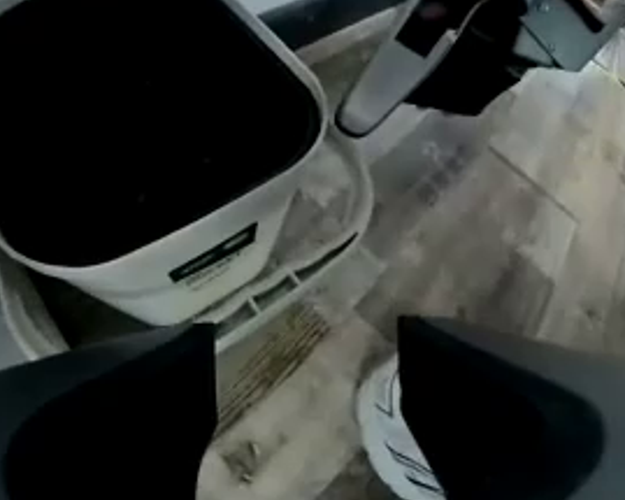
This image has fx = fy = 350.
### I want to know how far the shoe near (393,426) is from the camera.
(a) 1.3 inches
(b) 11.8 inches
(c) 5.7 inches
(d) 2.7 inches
(b) 11.8 inches

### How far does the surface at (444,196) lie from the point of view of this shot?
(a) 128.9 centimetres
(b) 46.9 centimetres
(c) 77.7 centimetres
(b) 46.9 centimetres

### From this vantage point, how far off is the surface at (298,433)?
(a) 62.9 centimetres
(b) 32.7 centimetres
(b) 32.7 centimetres

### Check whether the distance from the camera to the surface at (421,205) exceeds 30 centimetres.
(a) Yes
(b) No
(a) Yes

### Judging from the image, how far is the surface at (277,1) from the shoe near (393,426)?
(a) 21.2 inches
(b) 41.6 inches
(a) 21.2 inches

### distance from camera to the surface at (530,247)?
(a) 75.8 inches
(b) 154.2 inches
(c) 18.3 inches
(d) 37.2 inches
(c) 18.3 inches

